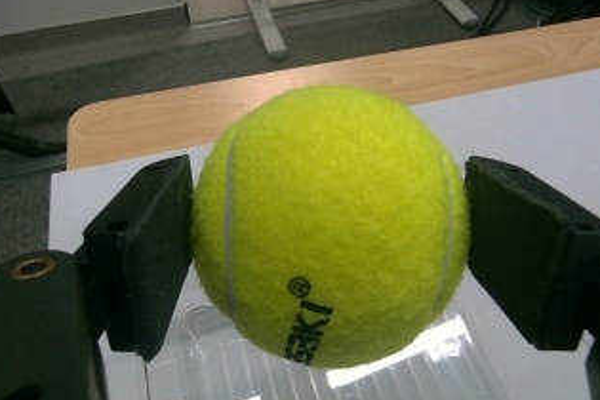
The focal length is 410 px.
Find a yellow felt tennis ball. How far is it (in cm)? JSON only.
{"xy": [330, 229], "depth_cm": 8.3}
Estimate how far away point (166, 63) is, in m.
1.441
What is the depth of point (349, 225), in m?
0.083
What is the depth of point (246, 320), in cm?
9.8
